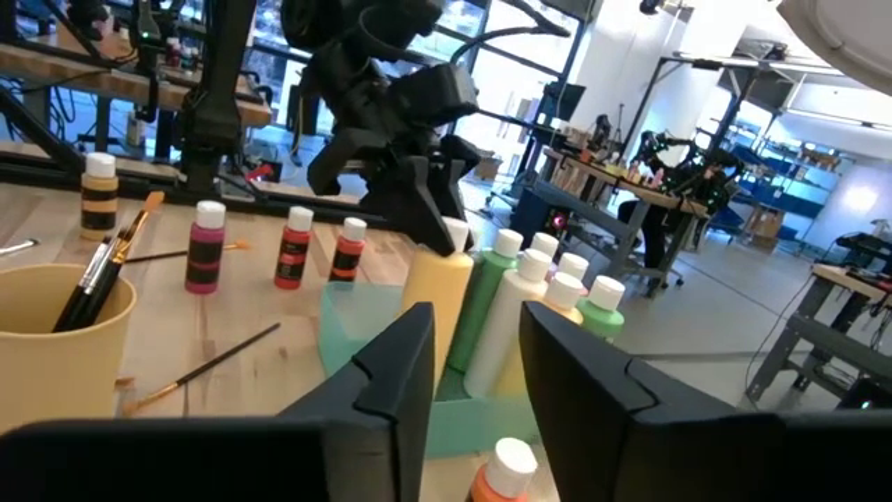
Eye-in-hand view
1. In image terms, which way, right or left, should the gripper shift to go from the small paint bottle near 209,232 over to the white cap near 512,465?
right
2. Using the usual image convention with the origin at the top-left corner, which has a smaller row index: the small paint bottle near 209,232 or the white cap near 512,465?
the small paint bottle
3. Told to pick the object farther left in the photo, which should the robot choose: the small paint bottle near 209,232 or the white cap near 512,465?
the small paint bottle
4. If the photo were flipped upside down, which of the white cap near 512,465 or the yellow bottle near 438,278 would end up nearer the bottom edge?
the yellow bottle
